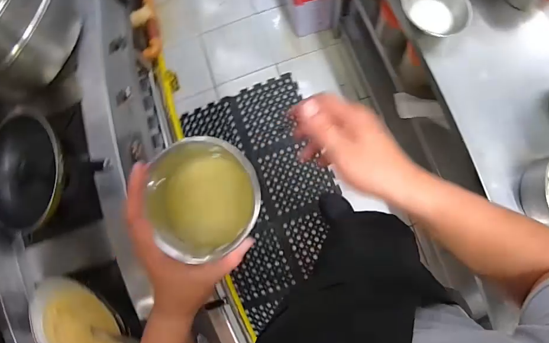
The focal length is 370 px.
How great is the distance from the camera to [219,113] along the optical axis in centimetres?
165.3

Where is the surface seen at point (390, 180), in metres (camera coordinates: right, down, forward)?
(0.117, 0.011, 0.356)

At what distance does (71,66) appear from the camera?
2.799ft

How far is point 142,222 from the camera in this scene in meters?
0.346

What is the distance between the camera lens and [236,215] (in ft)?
1.391

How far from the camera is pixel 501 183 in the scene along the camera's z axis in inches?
26.12

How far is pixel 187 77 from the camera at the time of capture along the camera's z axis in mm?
1704

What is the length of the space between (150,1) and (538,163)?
1.802 meters

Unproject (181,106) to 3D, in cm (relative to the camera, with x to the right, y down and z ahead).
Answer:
(-45.0, -30.0, 168.1)

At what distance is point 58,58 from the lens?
826 millimetres

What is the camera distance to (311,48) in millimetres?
1588

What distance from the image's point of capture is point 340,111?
1.215 ft

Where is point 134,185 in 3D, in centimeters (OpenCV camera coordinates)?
(-13.6, 1.6, 33.3)
